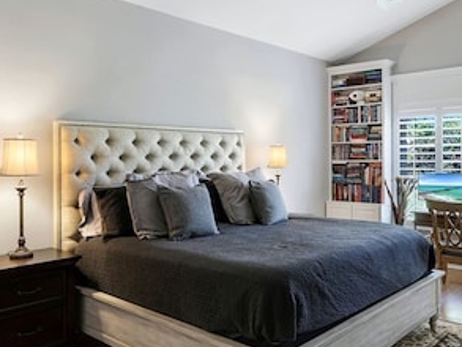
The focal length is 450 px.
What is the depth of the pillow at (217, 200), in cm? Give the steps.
Opposite edges: (206, 178), (223, 223)
True size ≈ 40.6 cm
Size in pixels = √((223 − 206)² + (223 − 178)²) = 48 px
Distance = focal length × true size / size in pixels = 450 × 40.6 / 48 = 380.6 cm
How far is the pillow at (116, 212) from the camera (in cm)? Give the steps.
Opposite edges: (109, 187), (118, 236)
True size ≈ 35.2 cm
Size in pixels = √((118 − 109)² + (236 − 187)²) = 50 px
Distance = focal length × true size / size in pixels = 450 × 35.2 / 50 = 316.8 cm
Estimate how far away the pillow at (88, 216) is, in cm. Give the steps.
Opposite edges: (90, 187), (90, 238)
True size ≈ 37.1 cm
Size in pixels = 238 − 187 = 51 px
Distance = focal length × true size / size in pixels = 450 × 37.1 / 51 = 327.4 cm
